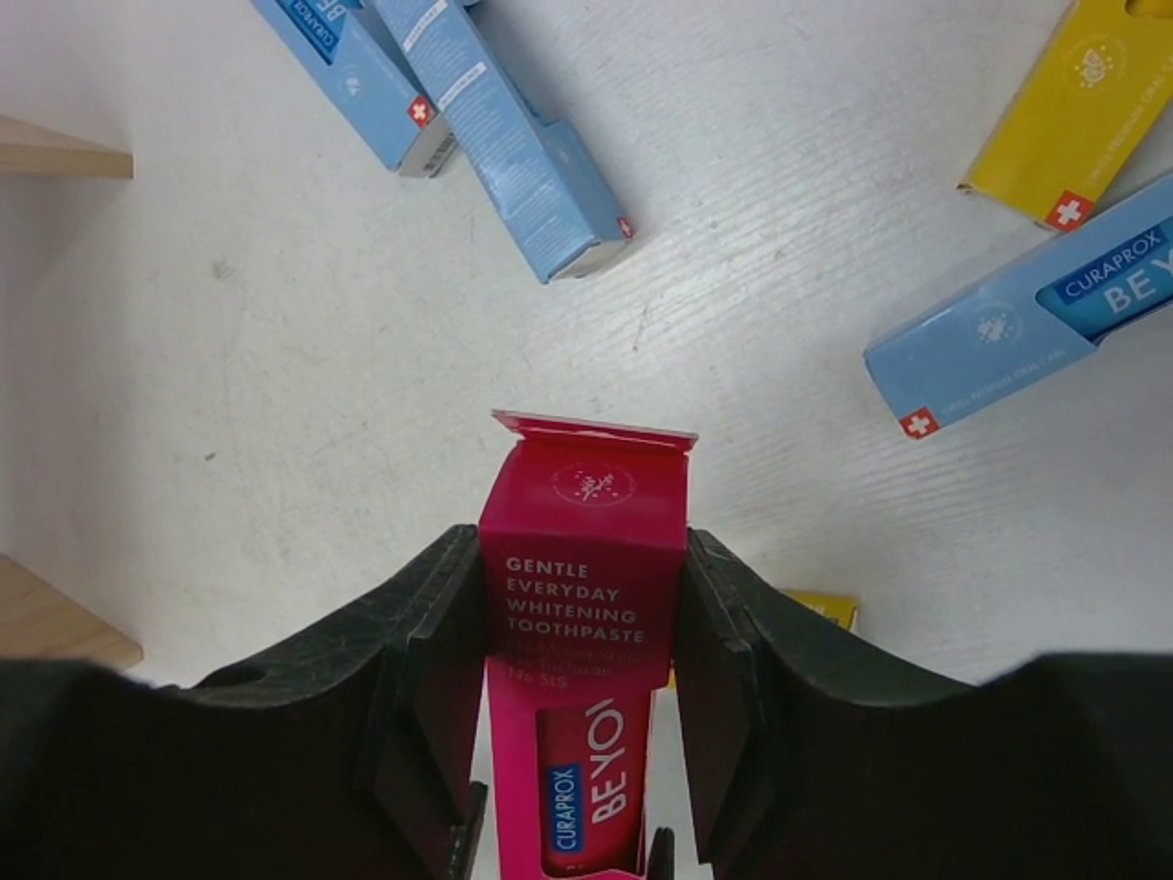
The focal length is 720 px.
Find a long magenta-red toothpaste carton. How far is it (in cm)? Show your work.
Position in the image: (583, 521)
Opposite edges: (493, 644), (668, 665)
Apparent size = √((668 − 493)² + (665 − 644)²) = 176 px
Actual size ≈ 3.1 cm
Distance = focal length × actual size ÷ apparent size = 720 × 3.1 ÷ 176 = 12.7 cm
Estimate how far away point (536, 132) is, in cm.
28.2
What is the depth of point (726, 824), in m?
0.089
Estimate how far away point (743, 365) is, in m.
0.306
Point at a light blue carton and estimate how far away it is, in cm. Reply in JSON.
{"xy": [339, 41], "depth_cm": 32.0}
